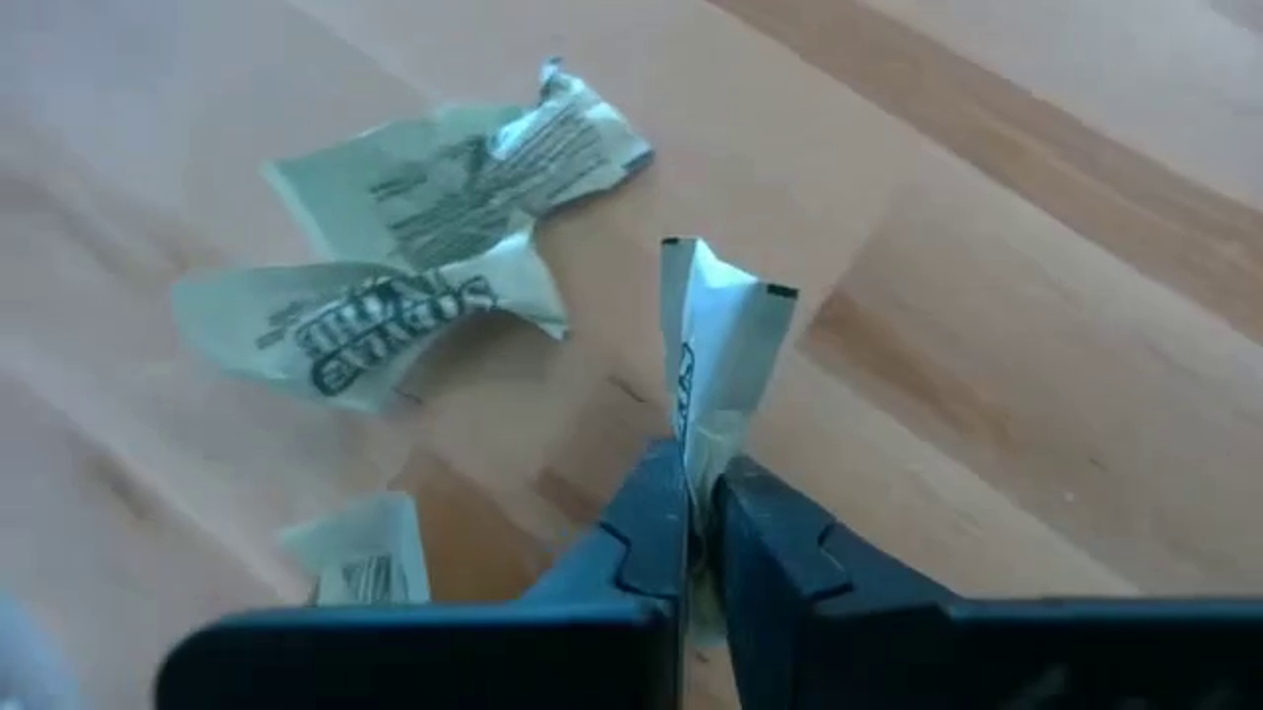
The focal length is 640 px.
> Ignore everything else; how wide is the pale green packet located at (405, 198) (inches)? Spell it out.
One inch
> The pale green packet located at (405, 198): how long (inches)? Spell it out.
Two inches
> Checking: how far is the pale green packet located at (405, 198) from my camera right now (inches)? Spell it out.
Four inches
